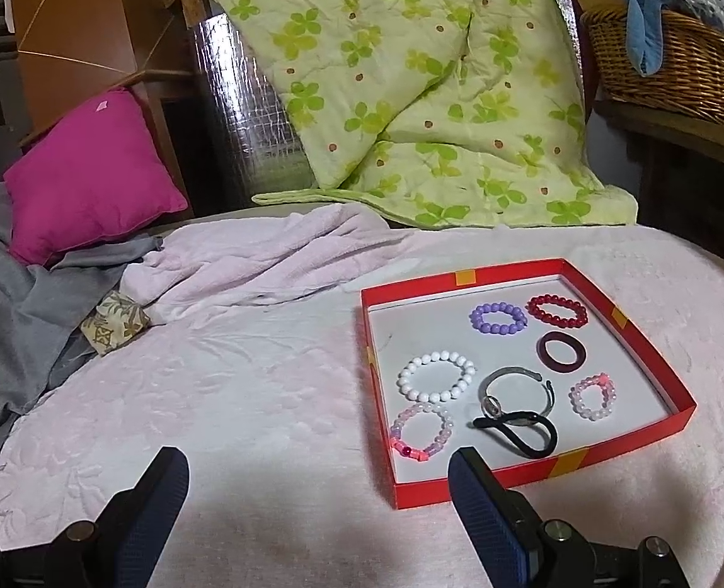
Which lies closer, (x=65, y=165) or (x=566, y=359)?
(x=566, y=359)

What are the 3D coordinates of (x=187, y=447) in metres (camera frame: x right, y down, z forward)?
(-0.154, 0.135, 0.298)

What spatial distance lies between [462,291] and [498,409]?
19.1cm

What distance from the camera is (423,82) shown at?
2.623 ft

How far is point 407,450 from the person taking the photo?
0.265 m

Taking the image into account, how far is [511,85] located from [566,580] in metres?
1.011

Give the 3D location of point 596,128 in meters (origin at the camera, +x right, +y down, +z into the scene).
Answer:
(0.676, -0.492, 0.888)

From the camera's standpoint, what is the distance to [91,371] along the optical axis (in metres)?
0.449

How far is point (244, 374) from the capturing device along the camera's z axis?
0.385 metres

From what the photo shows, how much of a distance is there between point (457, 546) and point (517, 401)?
13.3 centimetres

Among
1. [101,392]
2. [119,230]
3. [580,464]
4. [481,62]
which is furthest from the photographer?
[481,62]

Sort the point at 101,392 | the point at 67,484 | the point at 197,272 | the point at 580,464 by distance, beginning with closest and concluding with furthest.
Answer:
the point at 580,464, the point at 67,484, the point at 101,392, the point at 197,272

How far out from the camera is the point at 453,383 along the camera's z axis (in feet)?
1.059

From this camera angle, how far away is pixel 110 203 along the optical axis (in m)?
0.612

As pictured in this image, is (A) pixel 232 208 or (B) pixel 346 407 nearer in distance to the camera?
(B) pixel 346 407

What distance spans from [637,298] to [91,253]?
2.902 feet

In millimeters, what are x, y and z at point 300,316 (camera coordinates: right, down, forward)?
(-77, 28, 482)

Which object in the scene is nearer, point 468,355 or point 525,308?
point 468,355

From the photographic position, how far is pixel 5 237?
0.541 metres

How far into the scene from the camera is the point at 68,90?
2.167ft

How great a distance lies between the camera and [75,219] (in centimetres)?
57.6

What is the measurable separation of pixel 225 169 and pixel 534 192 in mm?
785

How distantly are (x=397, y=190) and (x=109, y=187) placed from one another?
58.4cm
